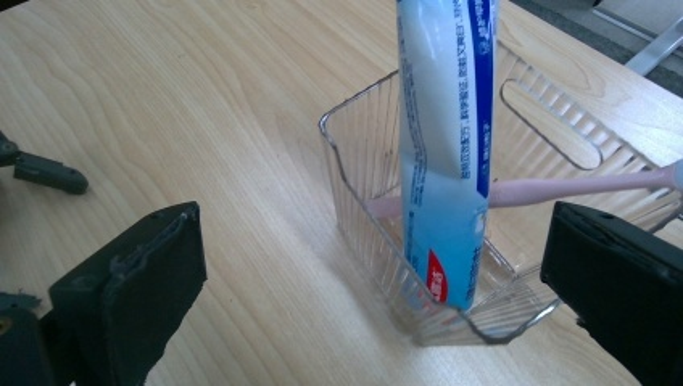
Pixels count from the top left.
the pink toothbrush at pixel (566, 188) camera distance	14.6cm
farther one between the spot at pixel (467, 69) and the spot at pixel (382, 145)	the spot at pixel (382, 145)
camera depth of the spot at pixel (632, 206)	13.3cm
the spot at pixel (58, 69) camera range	31.8cm
